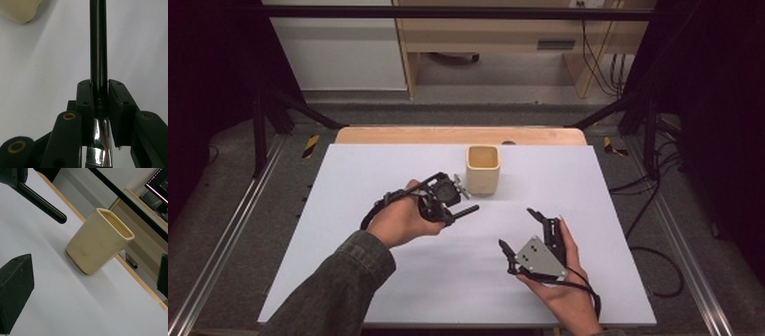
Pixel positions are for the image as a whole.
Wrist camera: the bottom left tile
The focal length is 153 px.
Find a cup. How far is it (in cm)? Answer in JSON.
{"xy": [99, 239], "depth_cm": 26.5}
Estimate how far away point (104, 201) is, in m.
1.472
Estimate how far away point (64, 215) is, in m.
0.173
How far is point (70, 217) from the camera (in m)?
0.464
